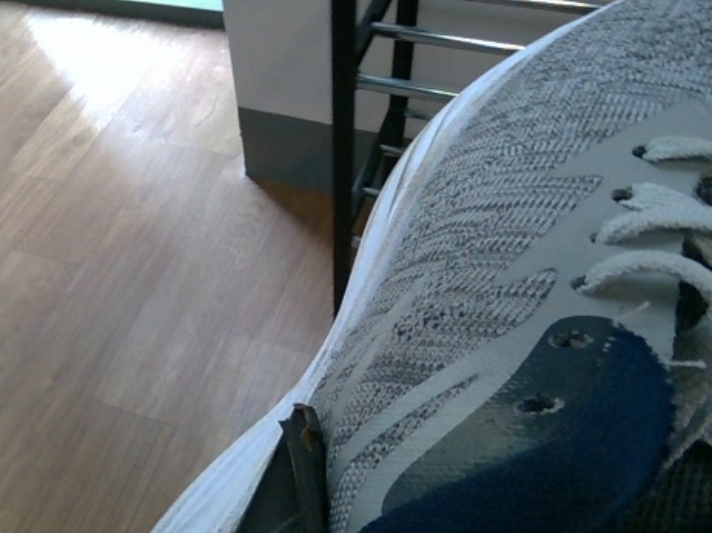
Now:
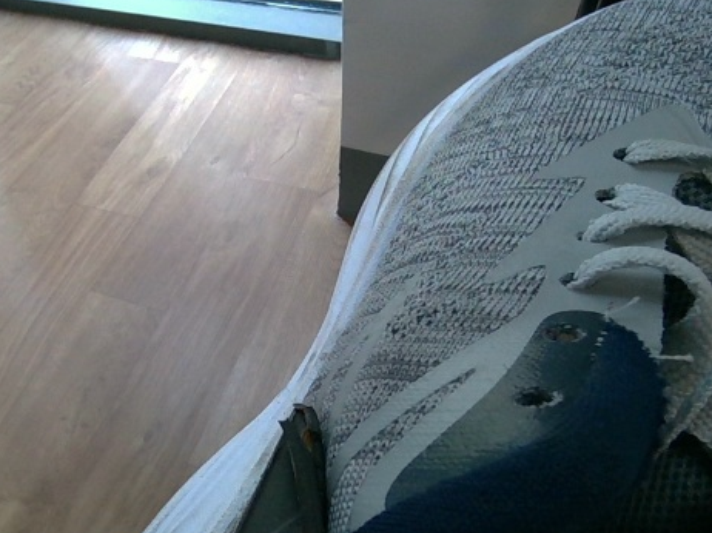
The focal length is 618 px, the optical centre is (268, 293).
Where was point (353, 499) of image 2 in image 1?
on the gripper
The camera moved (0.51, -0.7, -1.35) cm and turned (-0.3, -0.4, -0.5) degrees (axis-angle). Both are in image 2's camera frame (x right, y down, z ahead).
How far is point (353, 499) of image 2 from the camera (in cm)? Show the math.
In image 1: it moves with the camera, so can't triangulate
Depth ≈ 7.4 cm
